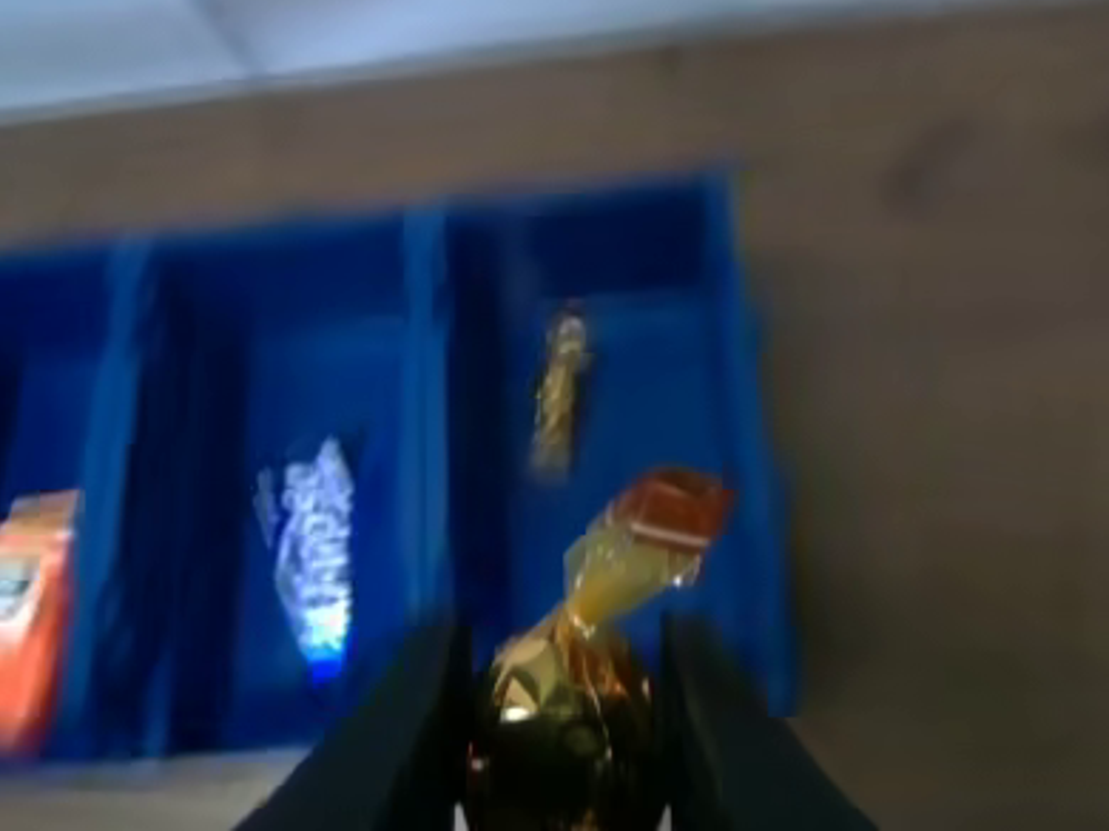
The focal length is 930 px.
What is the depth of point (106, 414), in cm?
28.4
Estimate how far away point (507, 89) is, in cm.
42.2
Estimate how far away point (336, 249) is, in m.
0.317
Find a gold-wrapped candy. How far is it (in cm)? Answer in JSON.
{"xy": [564, 761], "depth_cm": 7.8}
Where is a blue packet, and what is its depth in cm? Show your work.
Position in the image: (305, 507)
Opposite edges: (295, 466), (345, 655)
Apparent size = √((345 − 295)² + (655 − 466)²) = 196 px
True size ≈ 7.1 cm
Depth = focal length × true size / apparent size = 930 × 7.1 / 196 = 33.7 cm
